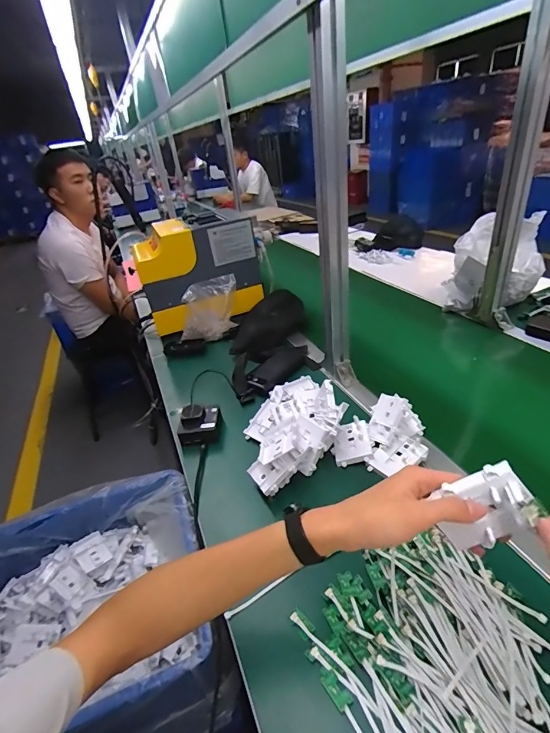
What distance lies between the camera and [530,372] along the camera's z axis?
37.44 inches

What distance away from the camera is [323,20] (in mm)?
480

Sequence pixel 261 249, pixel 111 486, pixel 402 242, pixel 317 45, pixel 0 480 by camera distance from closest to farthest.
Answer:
1. pixel 317 45
2. pixel 111 486
3. pixel 261 249
4. pixel 402 242
5. pixel 0 480

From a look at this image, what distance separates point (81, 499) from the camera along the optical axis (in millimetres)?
797

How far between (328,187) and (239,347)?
42.3 cm

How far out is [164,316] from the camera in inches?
40.96

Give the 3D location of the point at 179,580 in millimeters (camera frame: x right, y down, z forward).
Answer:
(-88, 197, 343)

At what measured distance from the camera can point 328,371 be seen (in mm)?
816

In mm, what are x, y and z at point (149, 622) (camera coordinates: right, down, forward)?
(-113, 230, 335)

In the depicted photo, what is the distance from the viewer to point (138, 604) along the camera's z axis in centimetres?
34.3

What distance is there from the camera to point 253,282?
1.071m

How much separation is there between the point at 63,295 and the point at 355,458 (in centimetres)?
133.7

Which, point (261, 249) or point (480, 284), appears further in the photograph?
point (261, 249)

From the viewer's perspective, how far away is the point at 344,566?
456 mm

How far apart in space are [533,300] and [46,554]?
1.304 meters

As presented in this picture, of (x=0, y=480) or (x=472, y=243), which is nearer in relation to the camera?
(x=472, y=243)

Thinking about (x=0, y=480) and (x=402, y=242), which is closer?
(x=402, y=242)

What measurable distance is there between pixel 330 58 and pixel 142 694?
90.5 cm

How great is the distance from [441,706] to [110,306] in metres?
1.505

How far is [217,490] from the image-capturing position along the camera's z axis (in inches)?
24.39

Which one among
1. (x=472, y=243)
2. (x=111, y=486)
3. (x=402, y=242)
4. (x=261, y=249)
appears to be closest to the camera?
(x=111, y=486)

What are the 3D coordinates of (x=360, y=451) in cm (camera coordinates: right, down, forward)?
(13.6, 13.5, 59.5)

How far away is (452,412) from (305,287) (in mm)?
1327
